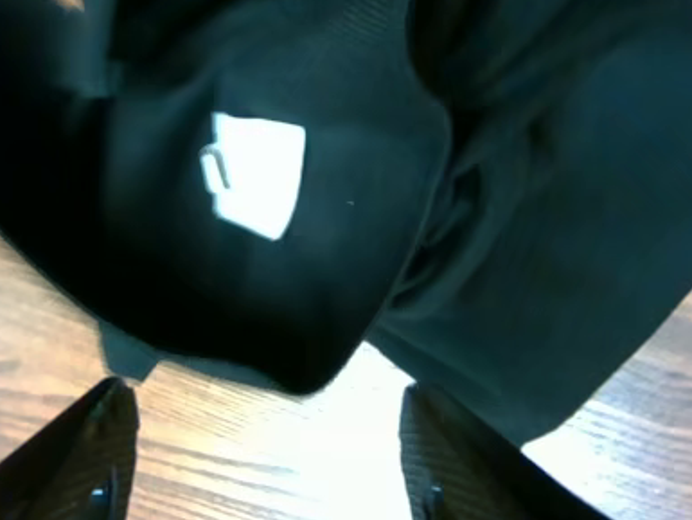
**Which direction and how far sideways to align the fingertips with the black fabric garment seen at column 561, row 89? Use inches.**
3.4 inches right

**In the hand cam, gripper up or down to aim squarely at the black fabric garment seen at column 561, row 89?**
up

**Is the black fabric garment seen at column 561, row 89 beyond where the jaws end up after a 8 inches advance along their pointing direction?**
nope

